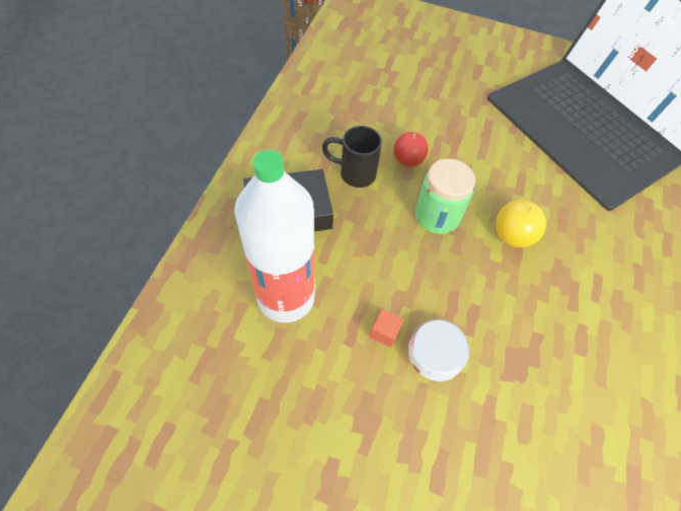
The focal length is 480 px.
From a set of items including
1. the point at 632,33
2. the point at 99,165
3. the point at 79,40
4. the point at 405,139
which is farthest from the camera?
the point at 79,40

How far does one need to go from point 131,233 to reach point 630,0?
1.471m

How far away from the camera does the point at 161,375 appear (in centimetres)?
67.7

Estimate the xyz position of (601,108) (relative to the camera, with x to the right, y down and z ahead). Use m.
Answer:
(0.543, -0.305, 0.974)

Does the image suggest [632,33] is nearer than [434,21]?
Yes

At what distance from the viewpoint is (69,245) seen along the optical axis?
154.2cm

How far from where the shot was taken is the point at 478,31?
1.105m

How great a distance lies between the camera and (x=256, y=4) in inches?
87.37

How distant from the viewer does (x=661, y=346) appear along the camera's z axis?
0.727 metres

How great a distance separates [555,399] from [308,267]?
40.7 cm

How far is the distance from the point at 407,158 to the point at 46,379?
1155mm

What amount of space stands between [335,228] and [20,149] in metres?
1.480

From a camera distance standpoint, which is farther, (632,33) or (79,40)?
(79,40)

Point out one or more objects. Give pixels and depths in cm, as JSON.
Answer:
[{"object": "jar", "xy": [445, 196], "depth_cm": 72.8}, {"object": "can", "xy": [438, 350], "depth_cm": 67.4}, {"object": "laptop", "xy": [637, 93], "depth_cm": 94.7}, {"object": "mug", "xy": [353, 162], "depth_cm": 80.5}]

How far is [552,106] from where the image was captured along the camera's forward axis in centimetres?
97.0

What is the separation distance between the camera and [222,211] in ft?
2.691

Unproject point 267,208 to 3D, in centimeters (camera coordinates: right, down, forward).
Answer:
(-7.6, -4.9, 50.2)

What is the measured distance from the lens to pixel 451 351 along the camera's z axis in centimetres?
67.4
